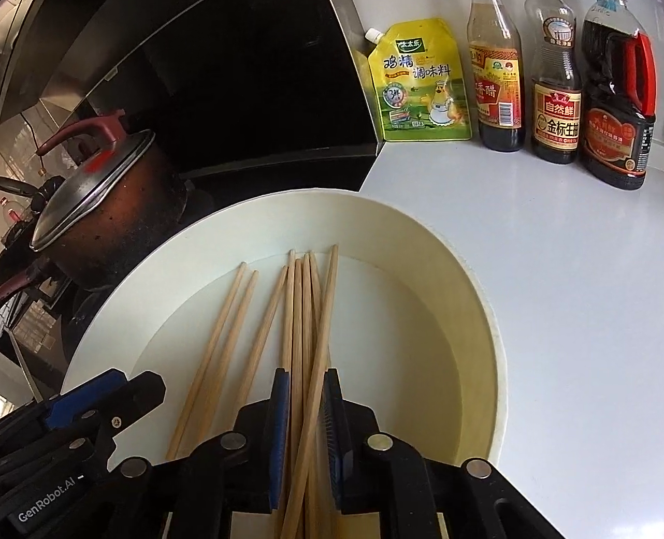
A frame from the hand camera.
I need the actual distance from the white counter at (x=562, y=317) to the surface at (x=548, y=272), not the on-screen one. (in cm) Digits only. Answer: 4.4
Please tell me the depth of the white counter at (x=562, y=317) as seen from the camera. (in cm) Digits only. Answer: 19.0
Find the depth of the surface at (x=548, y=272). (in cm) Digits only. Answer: 21.8
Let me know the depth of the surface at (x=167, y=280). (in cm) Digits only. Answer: 25.8
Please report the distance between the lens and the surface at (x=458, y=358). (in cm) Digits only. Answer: 16.4
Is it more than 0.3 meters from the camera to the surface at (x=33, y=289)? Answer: Yes
